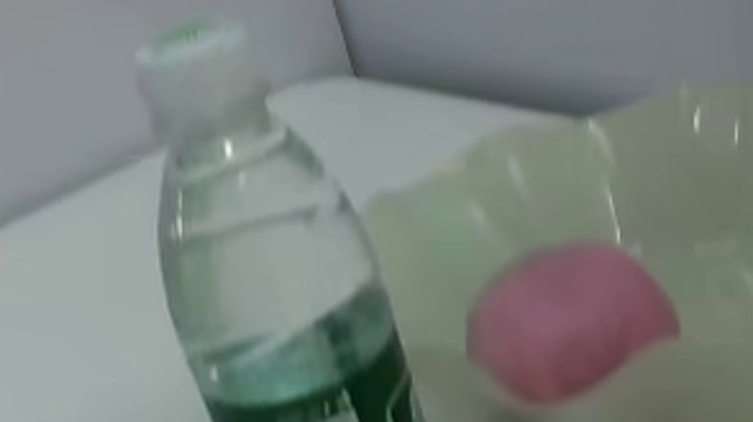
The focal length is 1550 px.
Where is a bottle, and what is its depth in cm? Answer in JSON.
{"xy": [300, 392], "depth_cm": 41.6}
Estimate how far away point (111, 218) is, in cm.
84.8
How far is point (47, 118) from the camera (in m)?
0.894
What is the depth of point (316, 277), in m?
0.410
